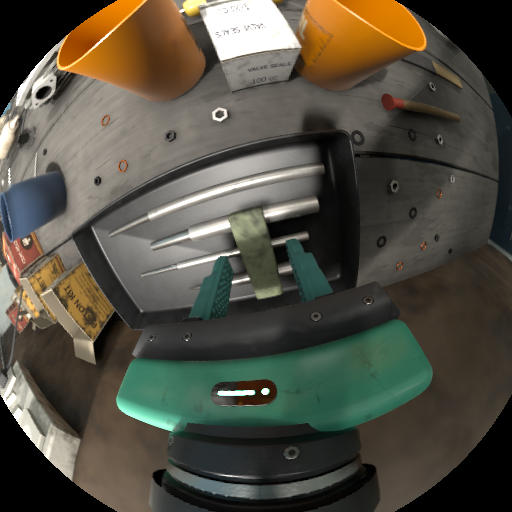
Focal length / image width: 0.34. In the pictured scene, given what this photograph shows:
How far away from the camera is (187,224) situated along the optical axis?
16.3 cm

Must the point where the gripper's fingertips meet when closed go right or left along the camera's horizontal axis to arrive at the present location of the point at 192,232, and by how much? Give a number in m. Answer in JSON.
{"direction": "left", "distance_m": 0.060}

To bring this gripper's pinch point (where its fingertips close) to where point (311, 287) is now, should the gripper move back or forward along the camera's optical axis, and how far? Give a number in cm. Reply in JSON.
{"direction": "back", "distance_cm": 6.6}

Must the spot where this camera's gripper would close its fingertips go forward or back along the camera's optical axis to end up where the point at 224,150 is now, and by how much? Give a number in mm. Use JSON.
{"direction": "back", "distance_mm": 52}

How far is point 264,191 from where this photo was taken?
149mm

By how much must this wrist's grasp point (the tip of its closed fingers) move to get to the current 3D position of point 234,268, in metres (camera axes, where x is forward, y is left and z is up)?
(0.035, 0.025, -0.012)

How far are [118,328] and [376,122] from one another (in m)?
0.472

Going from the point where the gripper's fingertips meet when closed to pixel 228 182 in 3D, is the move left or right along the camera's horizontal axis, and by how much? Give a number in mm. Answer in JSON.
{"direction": "left", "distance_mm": 25}

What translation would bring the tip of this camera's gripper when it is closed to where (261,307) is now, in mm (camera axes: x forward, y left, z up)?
(36, -4, -56)

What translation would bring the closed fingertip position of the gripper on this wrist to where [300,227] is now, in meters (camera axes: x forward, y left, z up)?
(0.013, -0.041, 0.029)

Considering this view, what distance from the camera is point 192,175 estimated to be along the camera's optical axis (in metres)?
0.140

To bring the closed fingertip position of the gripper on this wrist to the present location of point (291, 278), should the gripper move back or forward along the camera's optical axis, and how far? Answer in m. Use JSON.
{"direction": "forward", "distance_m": 0.042}

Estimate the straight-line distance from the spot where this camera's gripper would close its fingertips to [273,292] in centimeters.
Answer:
4.1

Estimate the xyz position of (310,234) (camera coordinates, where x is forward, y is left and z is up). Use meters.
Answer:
(0.169, -0.055, 0.022)

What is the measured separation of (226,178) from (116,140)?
13.8cm

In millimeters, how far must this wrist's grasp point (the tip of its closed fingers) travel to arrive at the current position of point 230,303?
85

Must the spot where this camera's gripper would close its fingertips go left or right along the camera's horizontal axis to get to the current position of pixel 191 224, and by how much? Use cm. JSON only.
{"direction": "left", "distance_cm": 6.6}

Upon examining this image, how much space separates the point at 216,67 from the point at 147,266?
23.0cm

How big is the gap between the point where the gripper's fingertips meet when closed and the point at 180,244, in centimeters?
8.6

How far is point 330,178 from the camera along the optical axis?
14.2cm
